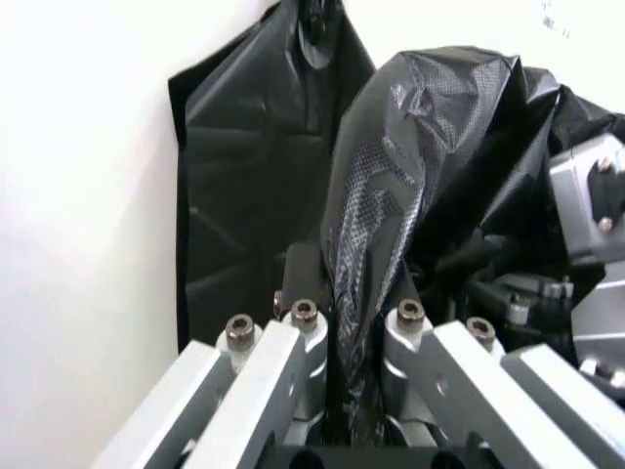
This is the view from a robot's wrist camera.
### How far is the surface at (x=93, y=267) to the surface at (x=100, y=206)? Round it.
0.05 m

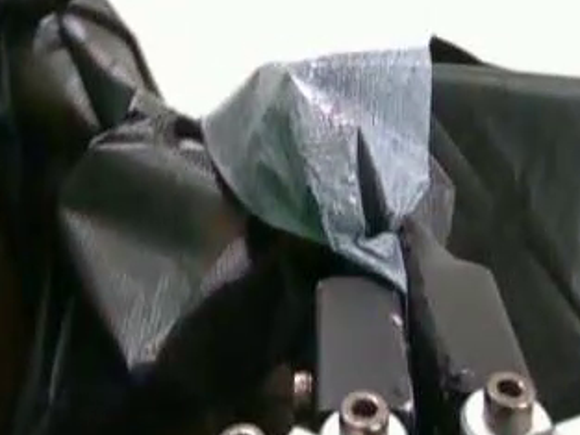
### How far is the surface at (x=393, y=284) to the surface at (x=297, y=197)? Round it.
0.03 m

